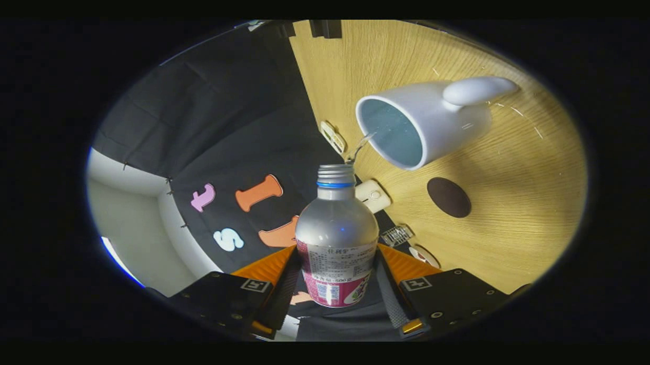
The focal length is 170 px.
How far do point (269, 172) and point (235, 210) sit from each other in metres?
0.366

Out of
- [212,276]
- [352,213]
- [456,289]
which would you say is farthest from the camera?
[352,213]

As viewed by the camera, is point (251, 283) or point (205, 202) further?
point (205, 202)

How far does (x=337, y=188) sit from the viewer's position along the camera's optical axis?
0.375ft

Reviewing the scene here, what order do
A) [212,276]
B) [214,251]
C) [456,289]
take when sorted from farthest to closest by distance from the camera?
[214,251], [212,276], [456,289]

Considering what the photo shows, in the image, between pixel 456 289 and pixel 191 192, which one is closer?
pixel 456 289

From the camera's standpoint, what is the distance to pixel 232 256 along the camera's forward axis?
38.14 inches

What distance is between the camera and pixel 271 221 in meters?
1.003

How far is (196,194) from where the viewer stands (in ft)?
3.358

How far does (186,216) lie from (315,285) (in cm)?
141.8

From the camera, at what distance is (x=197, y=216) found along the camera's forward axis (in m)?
1.007

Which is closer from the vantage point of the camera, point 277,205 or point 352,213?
point 352,213

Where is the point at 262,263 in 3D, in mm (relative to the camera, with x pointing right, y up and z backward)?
(-45, -65, -104)

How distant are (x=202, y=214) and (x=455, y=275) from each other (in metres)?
1.368

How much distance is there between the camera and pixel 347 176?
4.54 inches

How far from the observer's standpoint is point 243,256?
96.9 centimetres

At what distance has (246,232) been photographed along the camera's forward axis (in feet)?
3.248

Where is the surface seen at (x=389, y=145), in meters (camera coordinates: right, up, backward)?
(0.053, 0.035, -0.132)

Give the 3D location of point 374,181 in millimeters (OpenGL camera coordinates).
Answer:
(171, 4, -577)

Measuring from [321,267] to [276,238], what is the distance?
0.985 meters

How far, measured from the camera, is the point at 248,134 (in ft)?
3.137

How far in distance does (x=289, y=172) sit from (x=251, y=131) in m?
0.383

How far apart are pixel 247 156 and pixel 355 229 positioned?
1.060m
